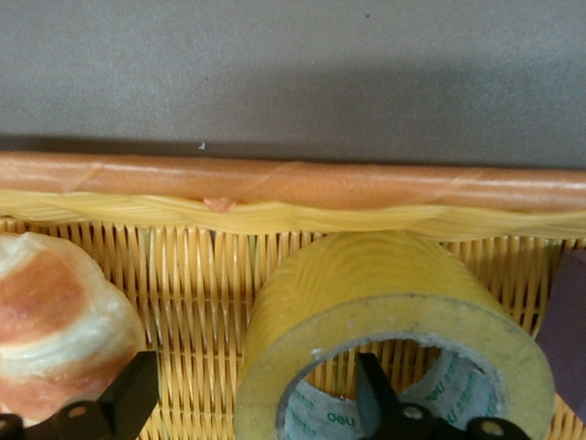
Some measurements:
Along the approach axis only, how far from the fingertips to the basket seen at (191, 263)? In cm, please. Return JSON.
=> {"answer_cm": 0.9}
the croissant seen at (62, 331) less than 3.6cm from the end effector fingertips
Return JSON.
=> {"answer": false}
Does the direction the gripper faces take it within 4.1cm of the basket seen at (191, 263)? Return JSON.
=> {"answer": false}
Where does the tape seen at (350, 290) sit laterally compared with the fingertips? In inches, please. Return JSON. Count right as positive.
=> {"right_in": 1.3}
